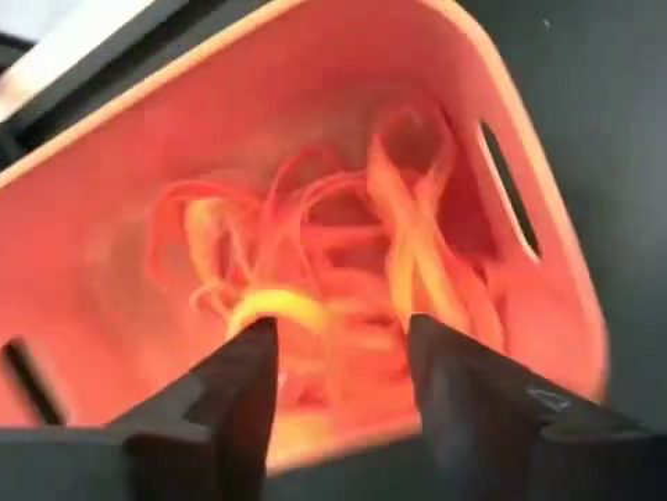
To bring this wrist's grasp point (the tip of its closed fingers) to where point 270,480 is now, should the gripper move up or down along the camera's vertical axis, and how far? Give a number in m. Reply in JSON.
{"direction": "down", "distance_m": 0.074}

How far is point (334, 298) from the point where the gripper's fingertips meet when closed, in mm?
28

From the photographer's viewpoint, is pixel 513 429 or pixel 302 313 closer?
pixel 513 429

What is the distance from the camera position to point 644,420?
15.1 cm

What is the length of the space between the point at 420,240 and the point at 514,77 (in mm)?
56

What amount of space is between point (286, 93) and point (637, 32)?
0.096 meters

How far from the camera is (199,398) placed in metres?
0.064

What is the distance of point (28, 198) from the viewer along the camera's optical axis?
0.122 meters

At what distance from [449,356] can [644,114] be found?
9.9cm

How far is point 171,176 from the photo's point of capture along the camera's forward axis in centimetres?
14.2

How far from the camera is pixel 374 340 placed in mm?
136

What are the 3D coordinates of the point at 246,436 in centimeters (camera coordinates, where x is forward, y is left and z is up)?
(7.1, 1.4, -3.0)

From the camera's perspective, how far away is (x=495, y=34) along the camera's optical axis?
132 mm

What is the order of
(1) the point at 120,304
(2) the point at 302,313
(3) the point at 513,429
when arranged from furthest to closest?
(1) the point at 120,304, (2) the point at 302,313, (3) the point at 513,429

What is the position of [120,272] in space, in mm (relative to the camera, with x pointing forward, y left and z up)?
(156, 77, -8)

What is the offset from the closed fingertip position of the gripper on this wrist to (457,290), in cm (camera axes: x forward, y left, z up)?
(2.1, -3.2, 0.9)

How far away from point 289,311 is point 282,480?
9.1cm

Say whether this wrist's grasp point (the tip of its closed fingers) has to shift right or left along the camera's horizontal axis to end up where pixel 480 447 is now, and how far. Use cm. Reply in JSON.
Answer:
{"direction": "right", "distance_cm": 2.1}

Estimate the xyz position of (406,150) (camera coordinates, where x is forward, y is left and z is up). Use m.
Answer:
(0.136, -0.021, 0.030)

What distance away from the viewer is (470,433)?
0.076m

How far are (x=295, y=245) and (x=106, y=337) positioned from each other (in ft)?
0.271

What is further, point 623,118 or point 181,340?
point 181,340

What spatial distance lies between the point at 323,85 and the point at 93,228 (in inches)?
3.59

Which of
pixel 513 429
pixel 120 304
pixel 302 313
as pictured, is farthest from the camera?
pixel 120 304

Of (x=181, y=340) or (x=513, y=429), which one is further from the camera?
(x=181, y=340)

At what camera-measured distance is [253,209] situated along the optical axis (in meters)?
0.141

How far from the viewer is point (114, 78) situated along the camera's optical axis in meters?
0.138
